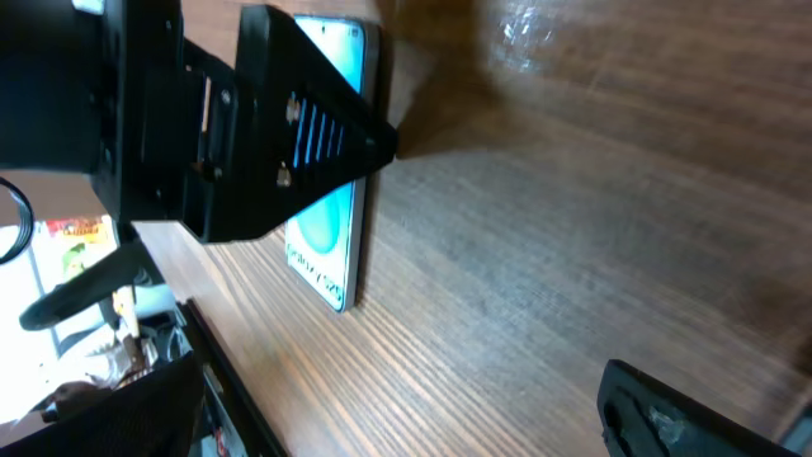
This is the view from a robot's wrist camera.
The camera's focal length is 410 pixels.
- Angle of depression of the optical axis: 40°
